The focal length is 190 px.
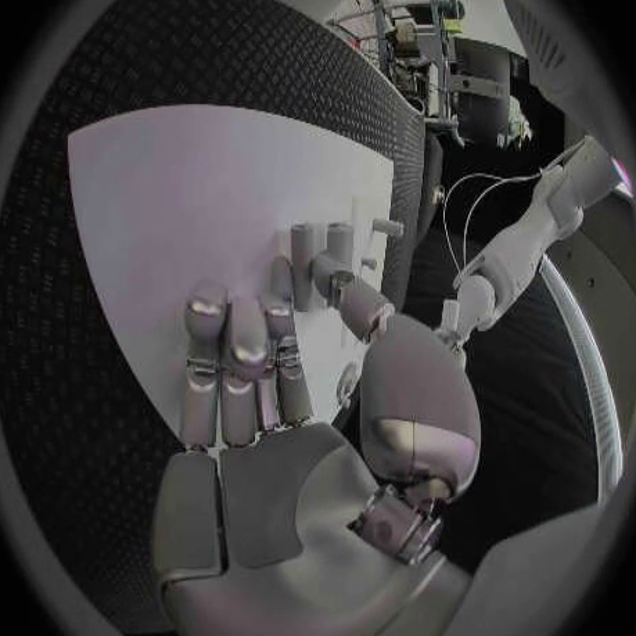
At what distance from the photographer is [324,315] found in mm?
210

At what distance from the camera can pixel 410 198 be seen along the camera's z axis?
0.43 m

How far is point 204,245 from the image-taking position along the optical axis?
3.42 inches

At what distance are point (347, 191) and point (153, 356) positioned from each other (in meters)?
0.20

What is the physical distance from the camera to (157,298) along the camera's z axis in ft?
0.24

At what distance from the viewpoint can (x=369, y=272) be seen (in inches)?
11.15

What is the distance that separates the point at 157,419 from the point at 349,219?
0.22m

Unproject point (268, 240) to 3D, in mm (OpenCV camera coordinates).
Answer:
(-34, -43, 121)

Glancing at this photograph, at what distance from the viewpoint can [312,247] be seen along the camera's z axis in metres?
0.13

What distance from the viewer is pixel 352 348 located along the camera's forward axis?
0.32 metres

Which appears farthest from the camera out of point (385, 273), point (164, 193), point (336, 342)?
point (385, 273)

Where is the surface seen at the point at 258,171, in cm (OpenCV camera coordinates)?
(-3.7, -7.3, 9.8)

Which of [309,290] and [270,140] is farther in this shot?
[309,290]

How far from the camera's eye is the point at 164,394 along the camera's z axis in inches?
3.32

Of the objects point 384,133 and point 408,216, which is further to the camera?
point 408,216

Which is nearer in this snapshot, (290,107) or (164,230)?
(164,230)

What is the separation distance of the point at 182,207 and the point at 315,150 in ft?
0.36

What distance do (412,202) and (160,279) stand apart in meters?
0.57

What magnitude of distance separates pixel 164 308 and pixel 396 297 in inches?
22.77

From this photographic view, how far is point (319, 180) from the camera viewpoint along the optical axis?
0.14 m

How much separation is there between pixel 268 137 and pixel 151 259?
0.09 meters

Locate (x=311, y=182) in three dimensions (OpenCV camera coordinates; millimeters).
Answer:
(-5, -88, 136)

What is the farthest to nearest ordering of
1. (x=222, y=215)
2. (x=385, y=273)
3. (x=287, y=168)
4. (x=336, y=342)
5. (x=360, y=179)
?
(x=385, y=273), (x=336, y=342), (x=360, y=179), (x=287, y=168), (x=222, y=215)
